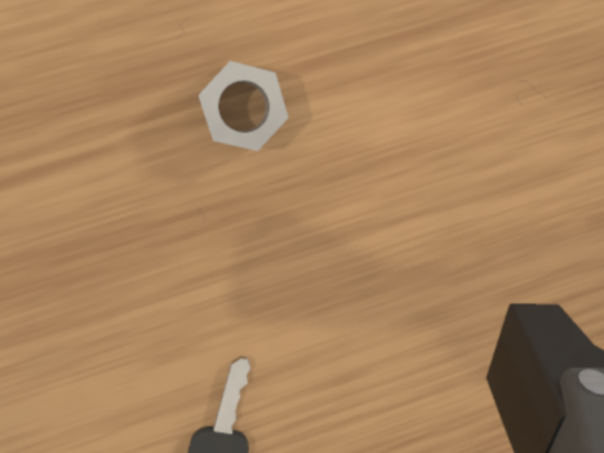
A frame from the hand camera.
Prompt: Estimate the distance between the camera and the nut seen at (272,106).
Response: 175 millimeters

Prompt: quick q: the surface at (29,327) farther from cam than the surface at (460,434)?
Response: No

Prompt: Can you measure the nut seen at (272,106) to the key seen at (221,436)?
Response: 126 millimeters

